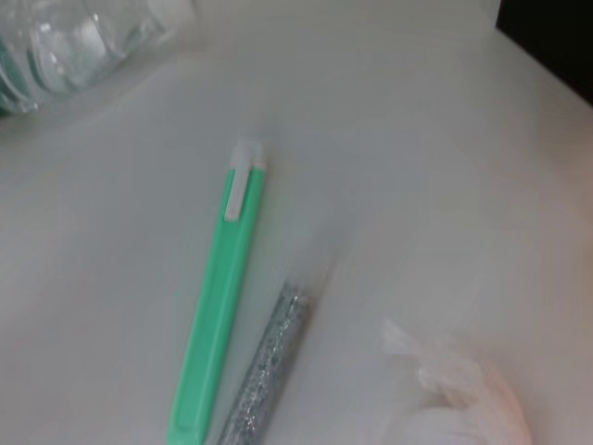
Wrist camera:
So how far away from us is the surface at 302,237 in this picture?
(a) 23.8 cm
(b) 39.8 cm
(a)
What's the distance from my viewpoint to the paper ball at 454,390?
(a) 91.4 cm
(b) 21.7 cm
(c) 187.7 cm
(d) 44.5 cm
(b)
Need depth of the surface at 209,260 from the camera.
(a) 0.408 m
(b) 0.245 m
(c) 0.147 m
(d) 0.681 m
(b)
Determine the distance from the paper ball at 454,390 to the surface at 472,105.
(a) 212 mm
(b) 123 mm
(b)
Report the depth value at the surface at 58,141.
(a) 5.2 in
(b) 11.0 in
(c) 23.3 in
(b)
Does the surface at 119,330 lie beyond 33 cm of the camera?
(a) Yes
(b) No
(b)
